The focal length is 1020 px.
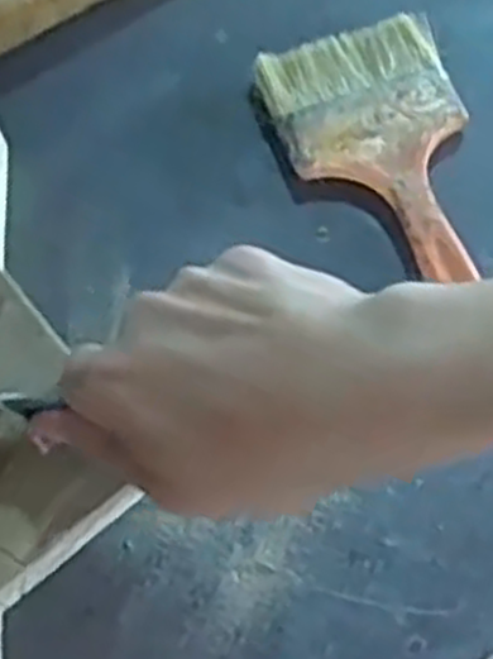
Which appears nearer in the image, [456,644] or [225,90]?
[456,644]

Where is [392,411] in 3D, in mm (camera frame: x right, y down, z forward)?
(42, 24, 291)

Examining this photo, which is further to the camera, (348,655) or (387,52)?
(387,52)

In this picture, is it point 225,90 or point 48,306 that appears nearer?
point 48,306

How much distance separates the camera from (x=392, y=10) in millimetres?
539

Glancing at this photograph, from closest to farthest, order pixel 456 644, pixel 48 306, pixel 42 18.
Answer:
pixel 456 644 < pixel 48 306 < pixel 42 18

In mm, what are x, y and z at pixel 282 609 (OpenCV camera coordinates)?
(15, 114, 412)

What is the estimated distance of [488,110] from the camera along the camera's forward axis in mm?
508

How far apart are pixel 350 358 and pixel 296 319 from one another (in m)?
0.027

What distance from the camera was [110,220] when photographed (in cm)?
49.4

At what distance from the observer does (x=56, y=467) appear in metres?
0.379

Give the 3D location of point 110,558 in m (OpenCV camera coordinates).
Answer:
(-0.055, 0.094, 0.421)

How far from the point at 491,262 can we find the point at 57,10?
0.828ft

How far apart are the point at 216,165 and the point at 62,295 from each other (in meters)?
0.100

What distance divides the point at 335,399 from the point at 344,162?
21.6 cm

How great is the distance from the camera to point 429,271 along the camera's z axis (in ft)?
1.524

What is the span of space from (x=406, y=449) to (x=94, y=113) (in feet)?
0.966

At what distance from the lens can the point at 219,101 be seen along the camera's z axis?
52.1cm

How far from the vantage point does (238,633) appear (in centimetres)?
40.9

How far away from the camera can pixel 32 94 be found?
52.2 centimetres

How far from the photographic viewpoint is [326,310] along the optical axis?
1.031 ft

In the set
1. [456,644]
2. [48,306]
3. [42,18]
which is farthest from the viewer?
[42,18]
